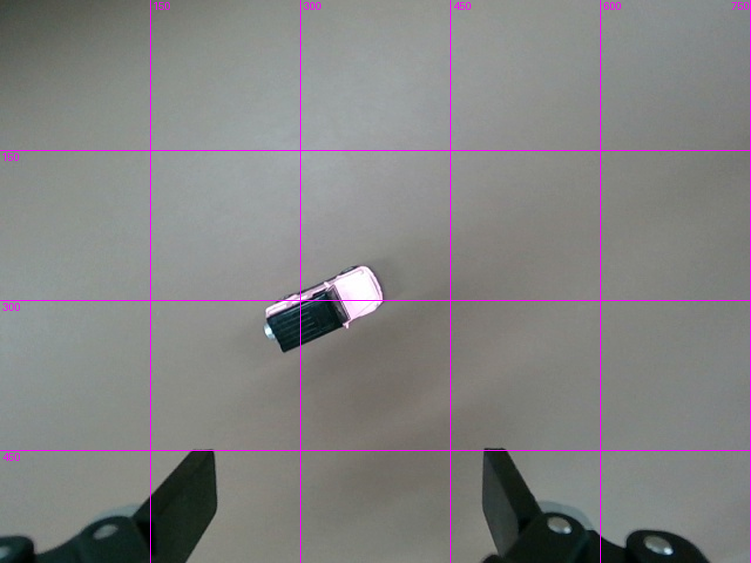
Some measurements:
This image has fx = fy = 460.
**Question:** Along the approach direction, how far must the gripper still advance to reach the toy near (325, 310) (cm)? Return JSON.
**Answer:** {"result_cm": 31.1}

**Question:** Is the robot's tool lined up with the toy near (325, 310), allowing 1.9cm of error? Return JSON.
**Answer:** {"result": false}

